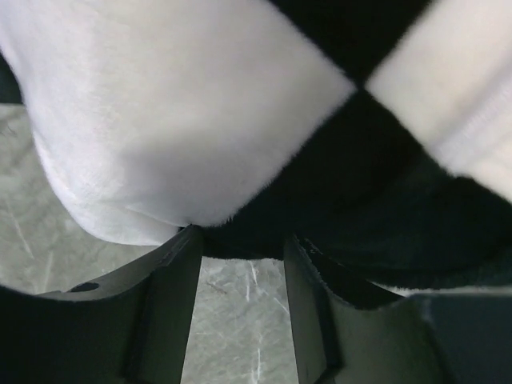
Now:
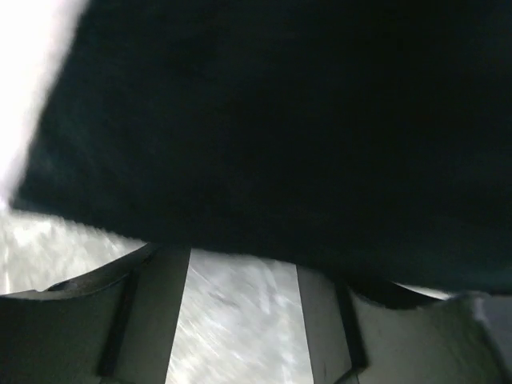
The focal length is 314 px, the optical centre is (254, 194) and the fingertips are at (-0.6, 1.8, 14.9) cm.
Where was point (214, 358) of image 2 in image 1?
[204, 337]
